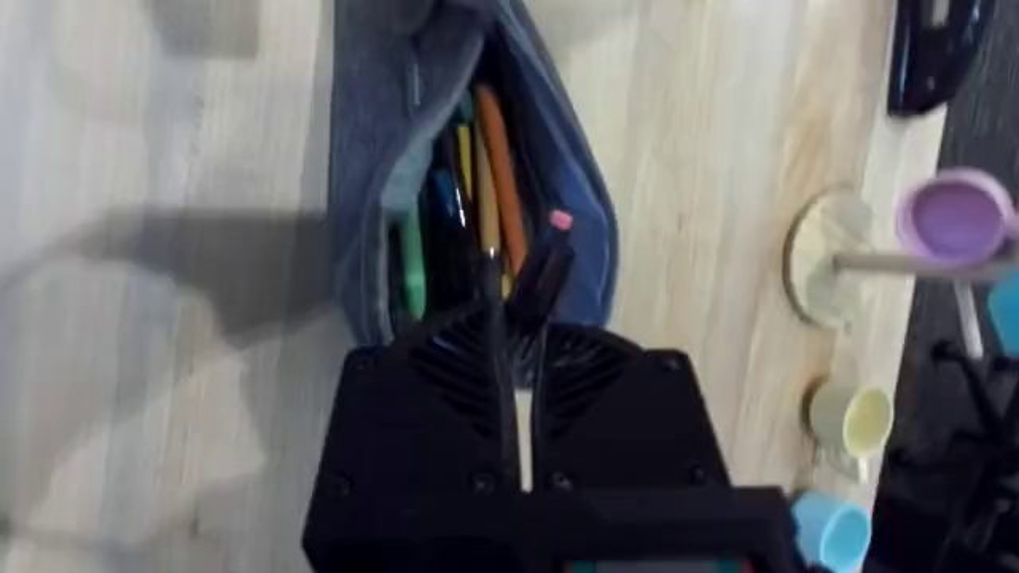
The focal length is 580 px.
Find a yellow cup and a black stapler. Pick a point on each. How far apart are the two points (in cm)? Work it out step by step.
Yellow cup: pixel (852, 422), depth ≈ 43.6 cm
Black stapler: pixel (940, 48), depth ≈ 43.3 cm
Gap across the image ≈ 28.7 cm
Depth gap = 43.6 - 43.3 = 0.3 cm
Total distance = sqrt(gap across the image^2 + depth gap^2) = sqrt(28.7^2 + 0.3^2) = 28.7 cm
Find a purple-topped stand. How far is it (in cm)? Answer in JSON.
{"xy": [956, 215], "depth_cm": 35.7}
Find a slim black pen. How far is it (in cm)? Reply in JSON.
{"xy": [542, 287], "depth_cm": 18.9}
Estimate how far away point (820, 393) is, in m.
0.446
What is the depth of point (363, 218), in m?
0.242
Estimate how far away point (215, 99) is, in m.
0.271
